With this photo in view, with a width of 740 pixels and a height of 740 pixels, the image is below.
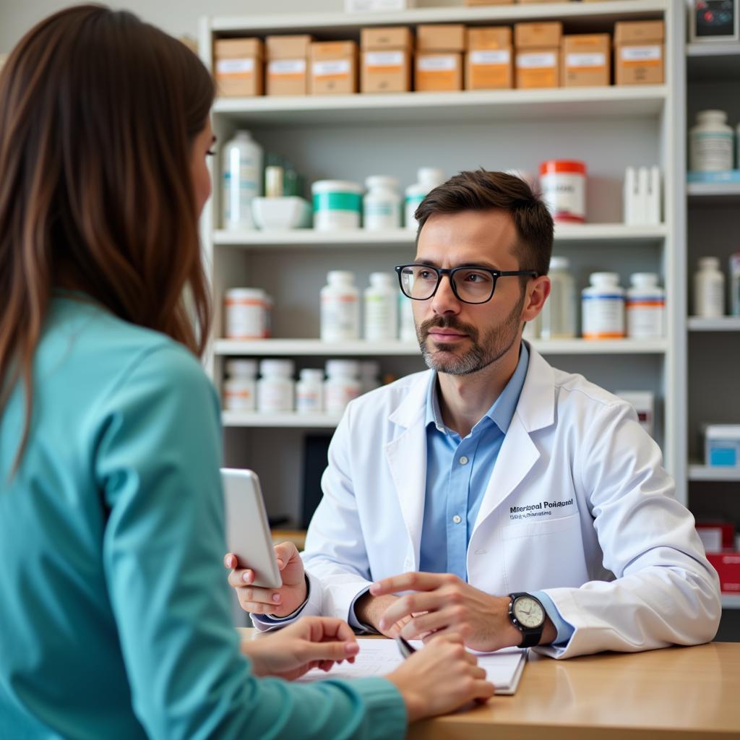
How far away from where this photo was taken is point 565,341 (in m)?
2.30

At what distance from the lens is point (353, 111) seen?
2.45 m

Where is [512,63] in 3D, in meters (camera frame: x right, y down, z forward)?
(0.39, -0.83, 2.34)

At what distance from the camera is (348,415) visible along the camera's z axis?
1.60 metres

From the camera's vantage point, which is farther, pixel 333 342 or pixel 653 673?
pixel 333 342

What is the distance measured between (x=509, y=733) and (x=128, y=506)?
1.50 ft

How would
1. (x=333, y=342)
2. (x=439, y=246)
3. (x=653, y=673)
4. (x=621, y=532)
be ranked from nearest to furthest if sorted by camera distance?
(x=653, y=673), (x=621, y=532), (x=439, y=246), (x=333, y=342)

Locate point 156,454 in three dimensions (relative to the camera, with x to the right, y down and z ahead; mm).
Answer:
(-146, 58, 588)

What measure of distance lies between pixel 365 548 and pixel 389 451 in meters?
0.18

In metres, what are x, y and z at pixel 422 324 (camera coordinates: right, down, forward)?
(0.09, -0.08, 1.51)

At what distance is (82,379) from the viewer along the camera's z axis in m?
0.62

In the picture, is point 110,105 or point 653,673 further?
point 653,673

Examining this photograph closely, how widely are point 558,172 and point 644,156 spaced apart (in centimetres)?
35

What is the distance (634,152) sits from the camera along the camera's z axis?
8.21 feet

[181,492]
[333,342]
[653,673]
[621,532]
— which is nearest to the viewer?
[181,492]

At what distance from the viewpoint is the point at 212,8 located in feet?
8.84

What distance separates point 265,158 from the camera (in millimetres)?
2555

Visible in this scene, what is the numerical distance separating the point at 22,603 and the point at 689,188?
2.05 m

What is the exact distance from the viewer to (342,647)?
0.92m

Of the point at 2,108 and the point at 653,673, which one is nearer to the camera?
the point at 2,108

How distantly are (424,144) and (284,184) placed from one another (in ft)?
1.48

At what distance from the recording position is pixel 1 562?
0.62 m

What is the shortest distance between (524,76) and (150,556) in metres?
2.05
